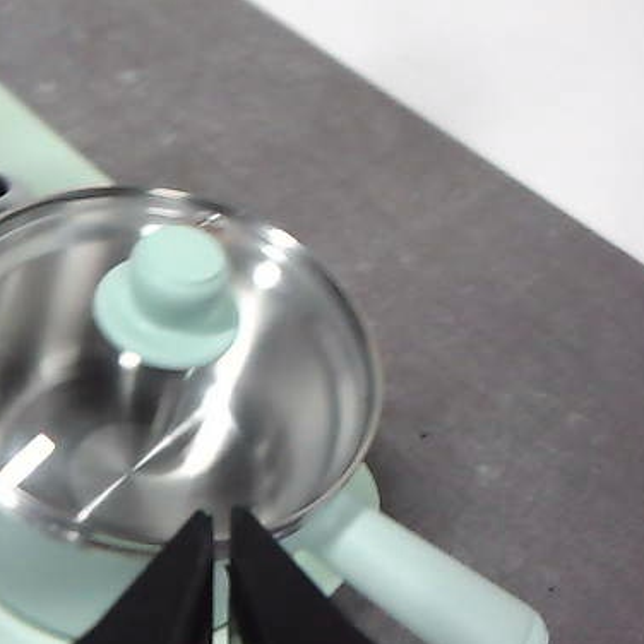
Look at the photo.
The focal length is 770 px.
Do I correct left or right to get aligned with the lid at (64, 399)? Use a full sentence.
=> The lid at (64, 399) lies to the gripper's left.
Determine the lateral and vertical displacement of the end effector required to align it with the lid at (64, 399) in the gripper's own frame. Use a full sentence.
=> Go 6.7 cm to the left and 6.9 cm down.
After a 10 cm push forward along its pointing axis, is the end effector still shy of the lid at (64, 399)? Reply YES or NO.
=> YES
